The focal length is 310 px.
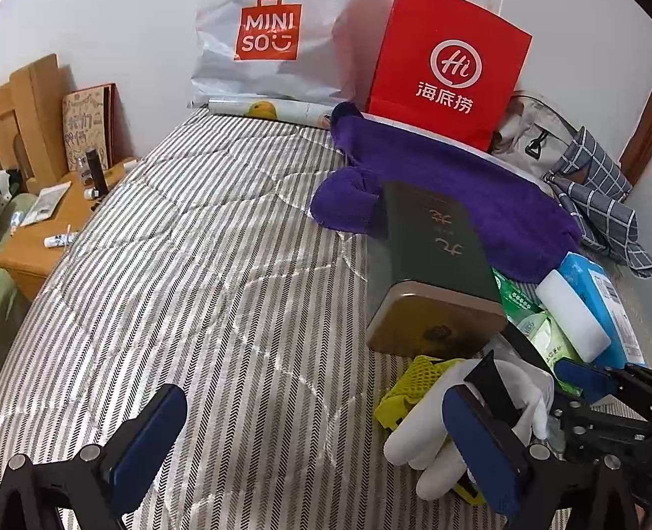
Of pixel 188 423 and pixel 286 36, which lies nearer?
pixel 188 423

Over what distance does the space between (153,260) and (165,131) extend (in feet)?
1.770

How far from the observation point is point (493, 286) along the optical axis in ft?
0.579

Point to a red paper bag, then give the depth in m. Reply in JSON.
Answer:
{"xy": [445, 63], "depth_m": 0.379}

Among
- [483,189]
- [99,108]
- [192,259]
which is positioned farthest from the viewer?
[99,108]

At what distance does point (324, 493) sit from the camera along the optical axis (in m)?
0.133

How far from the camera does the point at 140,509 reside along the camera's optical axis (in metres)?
0.102

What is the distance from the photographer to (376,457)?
6.00 inches

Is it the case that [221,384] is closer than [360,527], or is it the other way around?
[360,527]

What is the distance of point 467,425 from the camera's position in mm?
83

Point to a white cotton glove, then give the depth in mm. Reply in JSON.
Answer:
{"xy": [430, 432], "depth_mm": 125}

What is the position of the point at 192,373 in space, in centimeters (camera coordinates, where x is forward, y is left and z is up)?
(16.5, 8.1, -6.5)

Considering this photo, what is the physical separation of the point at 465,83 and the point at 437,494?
1.733 feet

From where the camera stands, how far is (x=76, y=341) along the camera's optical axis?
0.156 m

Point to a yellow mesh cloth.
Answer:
(413, 384)

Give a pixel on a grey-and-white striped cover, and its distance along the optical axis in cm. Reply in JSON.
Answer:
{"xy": [201, 272], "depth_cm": 21.9}

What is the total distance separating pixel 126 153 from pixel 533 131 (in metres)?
0.907

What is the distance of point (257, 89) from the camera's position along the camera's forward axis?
39.1 cm

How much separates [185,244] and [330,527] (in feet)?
0.756

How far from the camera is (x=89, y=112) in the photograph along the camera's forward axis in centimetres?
48.8

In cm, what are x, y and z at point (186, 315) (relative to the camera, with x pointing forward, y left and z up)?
(19.1, 9.5, -3.2)
